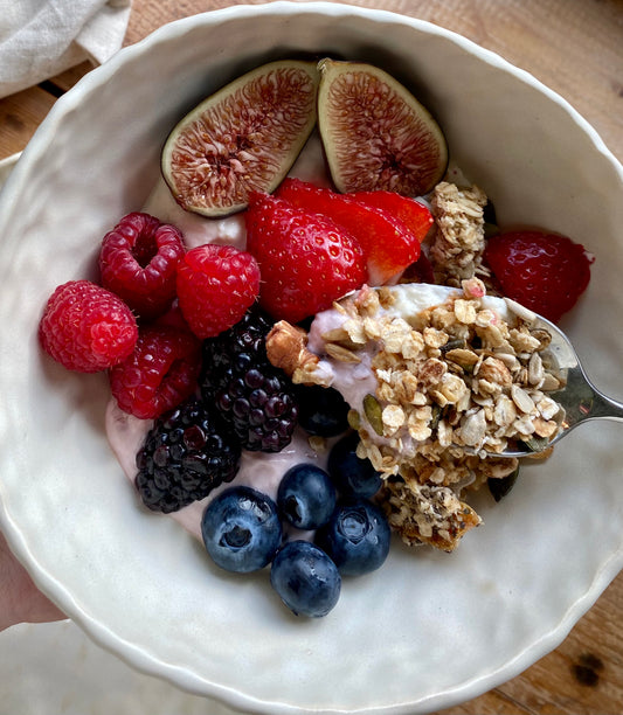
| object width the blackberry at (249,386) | 1.8 cm |
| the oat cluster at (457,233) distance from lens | 24.9 cm |
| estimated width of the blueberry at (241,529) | 1.8 cm |
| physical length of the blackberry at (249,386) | 2.8 cm |
